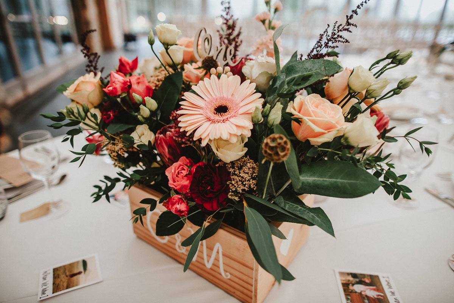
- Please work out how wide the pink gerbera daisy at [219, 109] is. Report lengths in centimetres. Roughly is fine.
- roughly 11 centimetres
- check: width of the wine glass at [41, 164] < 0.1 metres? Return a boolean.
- true
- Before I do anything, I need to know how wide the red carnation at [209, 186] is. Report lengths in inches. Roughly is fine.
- roughly 2 inches
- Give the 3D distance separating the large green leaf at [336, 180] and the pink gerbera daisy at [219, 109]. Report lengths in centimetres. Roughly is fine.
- roughly 17 centimetres
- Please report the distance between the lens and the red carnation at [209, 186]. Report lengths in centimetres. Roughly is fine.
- roughly 37 centimetres
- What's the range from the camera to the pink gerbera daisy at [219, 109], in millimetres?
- roughly 381 millimetres
